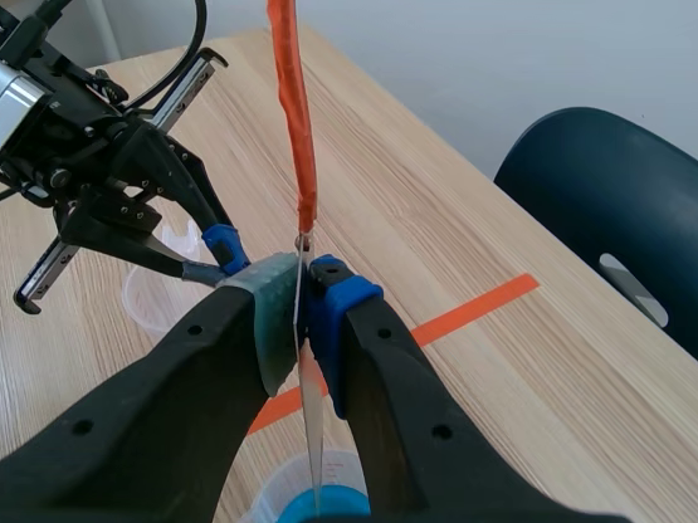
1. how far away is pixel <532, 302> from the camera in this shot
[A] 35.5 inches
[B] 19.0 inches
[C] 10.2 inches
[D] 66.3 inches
B
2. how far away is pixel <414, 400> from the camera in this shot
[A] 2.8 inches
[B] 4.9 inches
A
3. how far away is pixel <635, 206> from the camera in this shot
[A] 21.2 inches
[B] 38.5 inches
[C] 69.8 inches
A
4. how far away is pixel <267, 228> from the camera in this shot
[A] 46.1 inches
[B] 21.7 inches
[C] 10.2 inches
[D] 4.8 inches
B
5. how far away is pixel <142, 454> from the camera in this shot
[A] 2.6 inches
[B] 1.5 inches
A
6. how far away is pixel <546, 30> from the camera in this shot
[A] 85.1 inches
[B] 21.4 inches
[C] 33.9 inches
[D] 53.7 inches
C
